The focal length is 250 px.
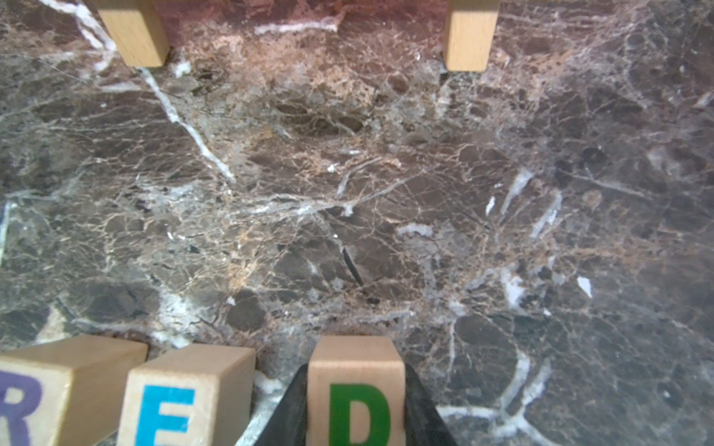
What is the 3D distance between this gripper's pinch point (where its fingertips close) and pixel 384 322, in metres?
0.023

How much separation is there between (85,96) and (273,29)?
4.07 inches

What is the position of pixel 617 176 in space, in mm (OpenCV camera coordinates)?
(121, -23, 114)

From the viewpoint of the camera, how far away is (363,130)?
122mm

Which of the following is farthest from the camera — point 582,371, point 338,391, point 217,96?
point 217,96

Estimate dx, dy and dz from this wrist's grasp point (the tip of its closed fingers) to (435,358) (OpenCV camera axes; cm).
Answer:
(3.4, 0.0, 1.1)

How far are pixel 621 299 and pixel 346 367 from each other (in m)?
0.122

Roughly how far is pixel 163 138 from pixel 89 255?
6.2cm

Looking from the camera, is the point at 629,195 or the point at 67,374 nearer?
the point at 67,374

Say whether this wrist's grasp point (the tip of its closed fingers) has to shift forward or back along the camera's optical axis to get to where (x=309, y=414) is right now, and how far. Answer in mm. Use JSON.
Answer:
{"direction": "back", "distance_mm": 21}

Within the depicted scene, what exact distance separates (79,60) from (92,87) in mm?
18

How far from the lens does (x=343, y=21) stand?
0.131m

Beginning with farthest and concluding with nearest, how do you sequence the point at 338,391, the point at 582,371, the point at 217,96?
the point at 217,96 → the point at 582,371 → the point at 338,391

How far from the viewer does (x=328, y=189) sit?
0.389ft

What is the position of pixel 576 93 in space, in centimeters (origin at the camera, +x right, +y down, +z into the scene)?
(10.8, -6.2, 12.0)

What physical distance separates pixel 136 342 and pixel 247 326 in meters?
0.047

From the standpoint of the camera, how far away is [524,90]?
122 mm

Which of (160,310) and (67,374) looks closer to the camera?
(67,374)

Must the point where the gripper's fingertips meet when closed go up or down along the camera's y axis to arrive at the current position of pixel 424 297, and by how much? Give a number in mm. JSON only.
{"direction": "up", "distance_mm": 23}

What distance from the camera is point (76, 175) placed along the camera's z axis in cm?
12.5

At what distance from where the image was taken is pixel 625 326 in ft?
0.345

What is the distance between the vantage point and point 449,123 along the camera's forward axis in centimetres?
12.1

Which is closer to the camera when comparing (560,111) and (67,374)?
(67,374)

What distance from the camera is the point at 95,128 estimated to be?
0.128 m

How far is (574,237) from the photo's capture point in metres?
0.111

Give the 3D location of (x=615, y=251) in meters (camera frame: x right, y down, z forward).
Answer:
(0.115, 0.009, 0.110)

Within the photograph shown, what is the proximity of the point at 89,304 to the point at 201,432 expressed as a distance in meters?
0.086
